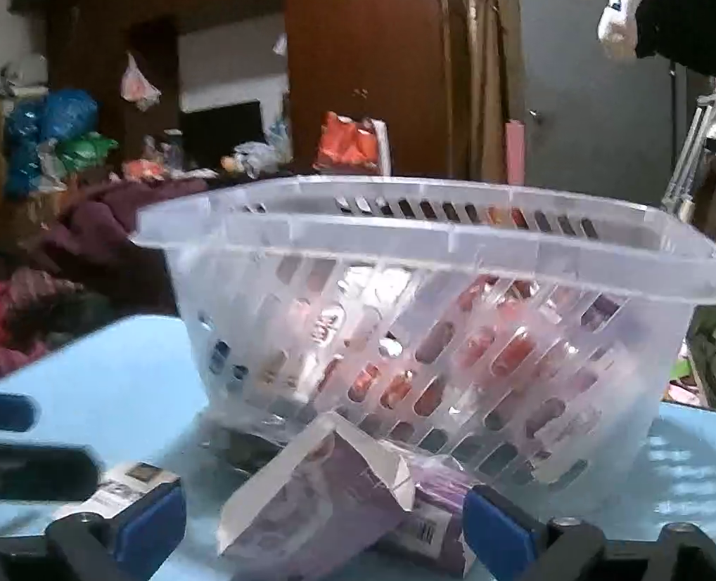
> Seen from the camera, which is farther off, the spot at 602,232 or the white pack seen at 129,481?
the spot at 602,232
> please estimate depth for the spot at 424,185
roughly 37cm
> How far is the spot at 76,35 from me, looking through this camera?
roughly 286cm
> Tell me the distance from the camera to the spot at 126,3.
roughly 266cm
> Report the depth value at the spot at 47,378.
roughly 36cm
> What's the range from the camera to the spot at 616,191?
roughly 234cm
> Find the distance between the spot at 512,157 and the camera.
roughly 252cm
